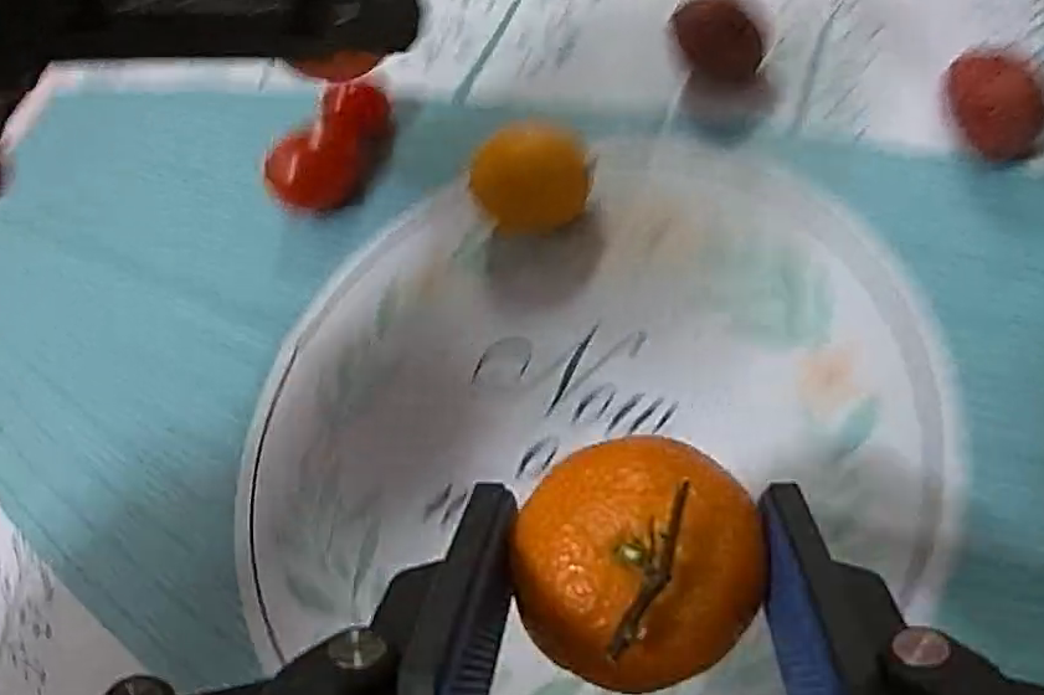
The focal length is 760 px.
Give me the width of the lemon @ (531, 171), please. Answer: 3.5 centimeters
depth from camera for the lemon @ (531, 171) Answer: 20.7 centimeters
